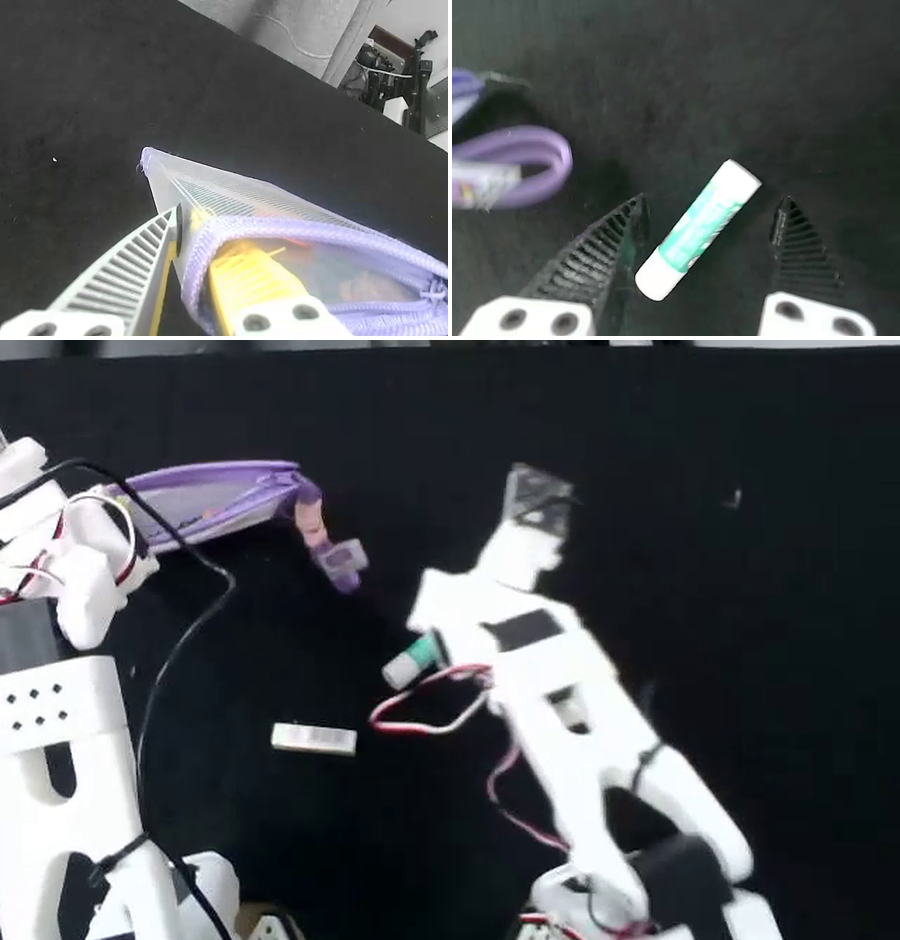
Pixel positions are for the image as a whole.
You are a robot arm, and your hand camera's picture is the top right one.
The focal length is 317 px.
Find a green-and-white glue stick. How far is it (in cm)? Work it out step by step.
Position in the image: (696, 227)
Opposite edges: (643, 292), (745, 169)
Size in pixels = sqrt((745 - 643)^2 + (292 - 169)^2) = 160 px
True size: about 8.2 cm
Depth = focal length * true size / size in pixels = 317 * 8.2 / 160 = 16.2 cm
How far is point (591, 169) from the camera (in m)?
0.206
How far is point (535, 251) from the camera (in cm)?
22.3
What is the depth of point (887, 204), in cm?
14.1
